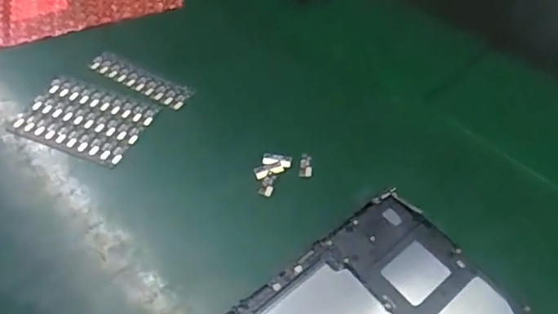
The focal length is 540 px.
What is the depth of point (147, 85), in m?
0.454
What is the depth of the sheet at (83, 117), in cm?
42.8
